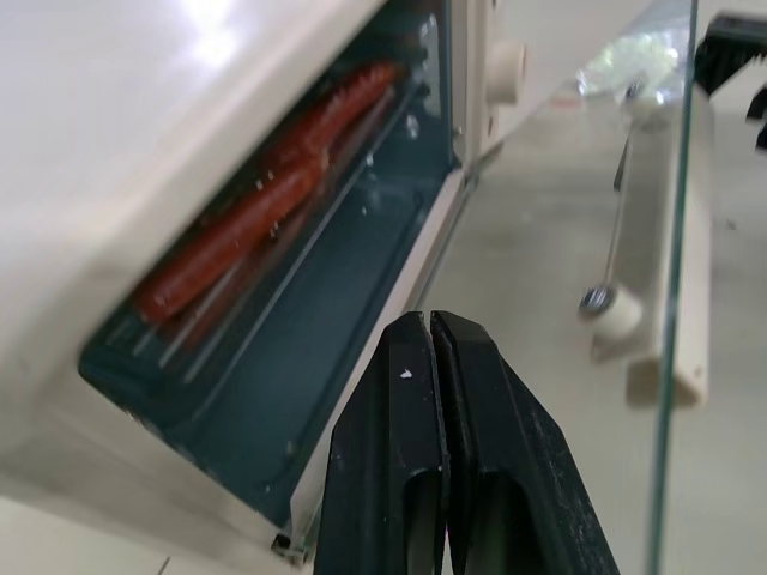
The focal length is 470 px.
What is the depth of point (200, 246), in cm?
17.7
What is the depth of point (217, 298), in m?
0.187
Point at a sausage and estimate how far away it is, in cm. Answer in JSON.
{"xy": [211, 252], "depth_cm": 17.8}
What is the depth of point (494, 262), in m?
0.300
